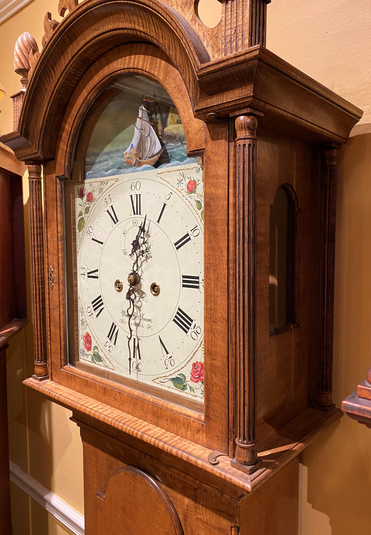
Which one is more in the foreground, the carved wooden finial at (23,56) or the fluted column at (246,294)?
Answer: fluted column
What's the z-distance of the sailing ship with white sails from the camera? [cm] Just the number.
Answer: 88.1
Estimate how far from the lens the clock dial at (158,273) is. [cm] Just the number.
Answer: 88.0
